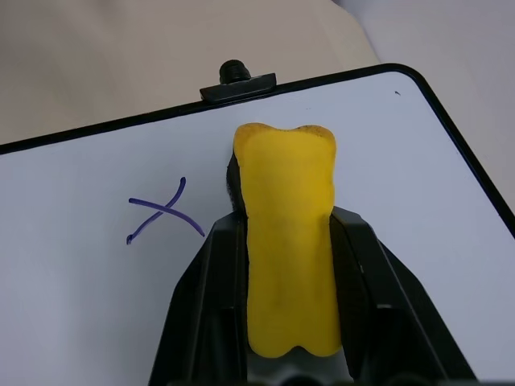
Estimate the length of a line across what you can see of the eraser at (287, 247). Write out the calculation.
Real size ≈ 6.3 cm
Endpoints: (284, 129), (290, 349)
Size in pixels = sqrt((290 - 284)^2 + (349 - 129)^2) = 220 px
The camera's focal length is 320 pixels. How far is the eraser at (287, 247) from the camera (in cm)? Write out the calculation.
Distance = focal length * real size / size in pixels = 320 * 6.3 / 220 = 9.2 cm
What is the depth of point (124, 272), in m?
0.105
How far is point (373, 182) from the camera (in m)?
0.115
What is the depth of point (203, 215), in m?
0.113
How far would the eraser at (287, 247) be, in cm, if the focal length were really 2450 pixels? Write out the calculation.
Distance = focal length * real size / size in pixels = 2450 * 6.3 / 220 = 70.2 cm
